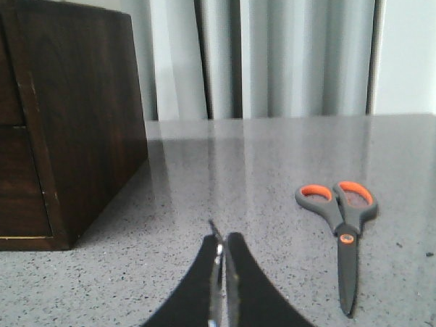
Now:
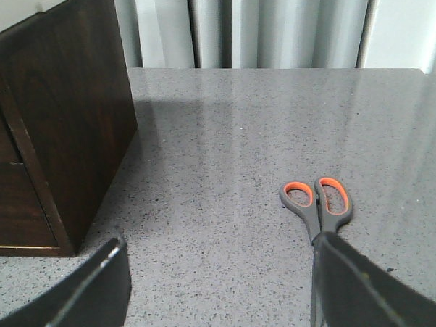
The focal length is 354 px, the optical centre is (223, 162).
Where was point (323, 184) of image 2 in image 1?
[342, 188]
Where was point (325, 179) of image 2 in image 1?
[345, 183]
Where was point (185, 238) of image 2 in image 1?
[191, 233]
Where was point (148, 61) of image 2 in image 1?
[163, 114]
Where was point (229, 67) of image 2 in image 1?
[240, 117]
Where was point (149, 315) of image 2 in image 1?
[146, 298]
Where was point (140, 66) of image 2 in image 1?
[156, 119]
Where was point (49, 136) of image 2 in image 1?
[56, 105]
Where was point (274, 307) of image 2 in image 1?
[295, 289]
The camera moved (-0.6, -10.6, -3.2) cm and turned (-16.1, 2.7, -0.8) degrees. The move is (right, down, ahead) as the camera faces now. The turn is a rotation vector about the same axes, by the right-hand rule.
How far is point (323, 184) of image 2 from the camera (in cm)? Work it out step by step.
In image 1: (342, 188)
Lens distortion: small
With the camera's turn undone = (342, 188) rotated by (16.1, -2.7, 0.8) degrees = (326, 89)
Parallax in y = 89 − 184 = -95 px
Pixels from centre = 89 − 162 = -73 px
Depth = (focal length × move down − pixels from centre × move ahead) / parallax = (354 × (-10.6) − (-73) × (-3.2)) / (-95) = (-3752.4 − 233.6) / (-95) = -3986 / (-95) = 42.0 cm
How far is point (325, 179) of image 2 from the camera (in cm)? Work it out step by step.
In image 1: (345, 183)
Lens distortion: small
With the camera's turn undone = (345, 183) rotated by (16.1, -2.7, 0.8) degrees = (329, 84)
Parallax in y = 84 − 179 = -95 px
Pixels from centre = 84 − 162 = -78 px
Depth = (focal length × move down − pixels from centre × move ahead) / parallax = (354 × (-10.6) − (-78) × (-3.2)) / (-95) = (-3752.4 − 249.6) / (-95) = -4002 / (-95) = 42.1 cm
